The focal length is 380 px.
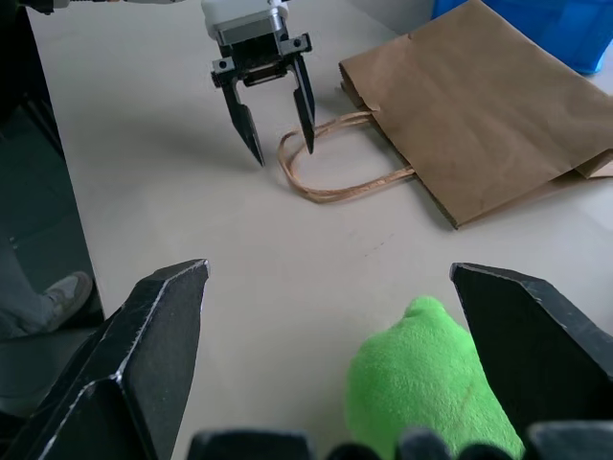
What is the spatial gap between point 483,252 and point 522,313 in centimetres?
20.3

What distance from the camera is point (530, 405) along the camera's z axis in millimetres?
71

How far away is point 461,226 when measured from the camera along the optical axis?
0.899 ft

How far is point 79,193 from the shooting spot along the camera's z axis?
305 mm

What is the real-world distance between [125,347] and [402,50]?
1.257ft

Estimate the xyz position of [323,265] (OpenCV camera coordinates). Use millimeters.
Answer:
(14, 25, 257)

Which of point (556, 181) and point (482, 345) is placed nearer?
point (482, 345)

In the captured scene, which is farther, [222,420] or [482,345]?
[222,420]

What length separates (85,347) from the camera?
6.1cm

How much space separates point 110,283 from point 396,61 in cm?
31.4

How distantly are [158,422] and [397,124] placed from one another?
0.32 metres

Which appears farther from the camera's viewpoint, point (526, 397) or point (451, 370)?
point (451, 370)

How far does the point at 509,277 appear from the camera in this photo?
0.08 meters

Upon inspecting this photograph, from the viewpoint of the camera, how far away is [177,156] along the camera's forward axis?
32.5 cm

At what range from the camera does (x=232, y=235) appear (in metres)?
0.27

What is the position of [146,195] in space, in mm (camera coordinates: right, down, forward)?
(-124, -27, 300)

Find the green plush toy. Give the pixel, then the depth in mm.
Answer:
[431, 394], 159 mm

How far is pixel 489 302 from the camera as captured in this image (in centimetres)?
8.7
